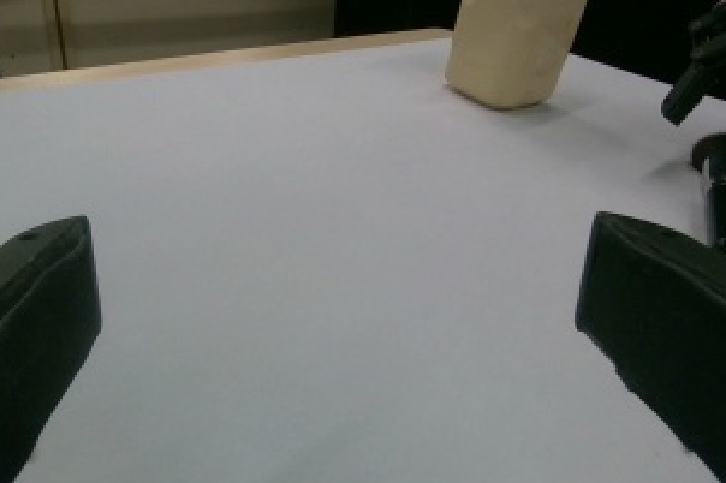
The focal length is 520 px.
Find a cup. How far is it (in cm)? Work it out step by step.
Location: (525, 3)
Endpoints: (458, 23), (568, 50)
Size in pixels = √((568 − 458)² + (50 − 23)²) = 113 px
Real size ≈ 9.5 cm
Depth = focal length × real size ÷ size in pixels = 520 × 9.5 ÷ 113 = 43.7 cm
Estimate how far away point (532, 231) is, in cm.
30.3
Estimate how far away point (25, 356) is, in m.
0.07
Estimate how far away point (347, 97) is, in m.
0.46
